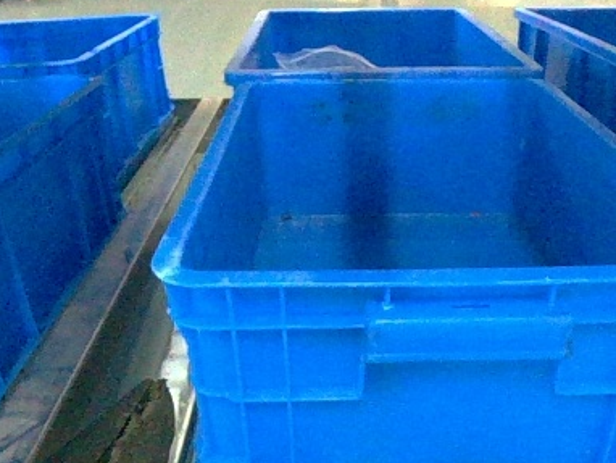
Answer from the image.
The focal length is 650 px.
1. I'm wondering how far the blue crate @ (460, 292) is from pixel (279, 367). (Unit: centimeters) Leave out the unit.
10.4
2. Depth reading at the blue crate @ (460, 292) (centimeters)? Leave out the unit.
31.7
3. For this image, determine the depth of pixel (279, 367). (Unit: centimeters) Leave out the unit.
34.5
4. For the log: distance between pixel (95, 391) and pixel (428, 373) (centimeters)? Leave out the unit.
29.0
5. Depth-wise, which is further back, pixel (95, 391) or pixel (289, 26)?
pixel (289, 26)
6. For pixel (428, 373) and pixel (55, 387), which is farther from the camera?
pixel (55, 387)
